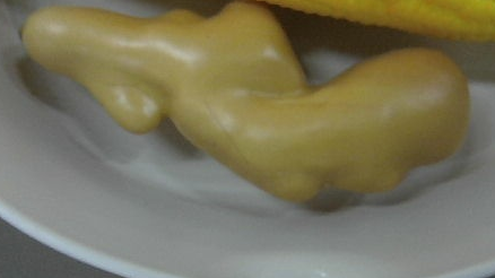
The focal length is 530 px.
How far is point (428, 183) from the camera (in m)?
0.177
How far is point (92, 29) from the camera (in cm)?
15.8
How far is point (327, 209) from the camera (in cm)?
17.6
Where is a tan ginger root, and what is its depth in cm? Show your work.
Pixel: (223, 74)
Endpoints: (22, 36), (455, 150)
Span in the image = √((455 - 22)² + (150 - 36)²) = 448 px
True span ≈ 13.6 cm
Distance from the camera = focal length · true span / span in the image = 530 · 13.6 / 448 = 16.1 cm
